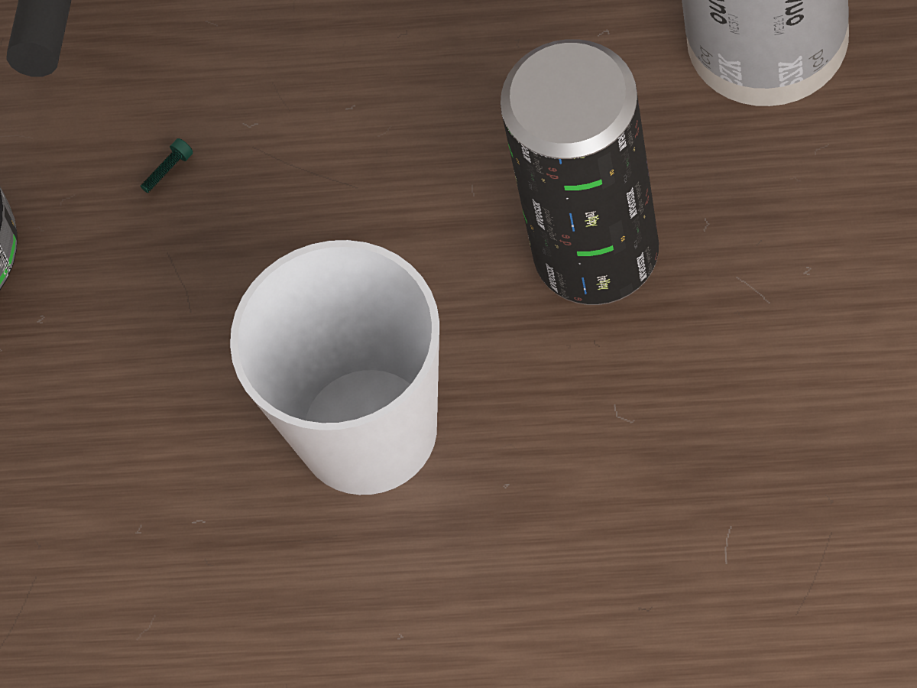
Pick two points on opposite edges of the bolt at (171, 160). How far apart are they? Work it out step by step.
True size ≈ 2.8 cm
Opposite edges: (144, 191), (187, 143)
Size in the image = sqrt((187 - 144)^2 + (191 - 143)^2) = 64 px
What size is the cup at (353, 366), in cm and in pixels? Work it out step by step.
True size ≈ 8.0 cm
Opposite edges: (233, 364), (438, 369)
Size in the image = sqrt((438 - 233)^2 + (369 - 364)^2) = 205 px
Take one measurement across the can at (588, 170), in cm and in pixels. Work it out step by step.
True size ≈ 5.2 cm
Opposite edges: (516, 182), (646, 162)
Size in the image = sqrt((646 - 516)^2 + (182 - 162)^2) = 132 px
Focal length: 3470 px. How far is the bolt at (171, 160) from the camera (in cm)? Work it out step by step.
Distance = focal length * true size / size in the image = 3470 * 2.8 / 64 = 151.8 cm
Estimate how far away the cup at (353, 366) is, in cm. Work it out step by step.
Distance = focal length * true size / size in the image = 3470 * 8.0 / 205 = 135.4 cm
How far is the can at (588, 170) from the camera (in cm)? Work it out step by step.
Distance = focal length * true size / size in the image = 3470 * 5.2 / 132 = 136.7 cm
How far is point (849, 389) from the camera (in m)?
1.42
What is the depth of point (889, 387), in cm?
141.4
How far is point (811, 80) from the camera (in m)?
1.47
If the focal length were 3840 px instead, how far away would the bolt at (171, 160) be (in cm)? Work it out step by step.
Distance = focal length * true size / size in the image = 3840 * 2.8 / 64 = 168.0 cm
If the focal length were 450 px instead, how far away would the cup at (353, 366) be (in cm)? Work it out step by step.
Distance = focal length * true size / size in the image = 450 * 8.0 / 205 = 17.6 cm
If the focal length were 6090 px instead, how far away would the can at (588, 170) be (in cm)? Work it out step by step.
Distance = focal length * true size / size in the image = 6090 * 5.2 / 132 = 239.9 cm
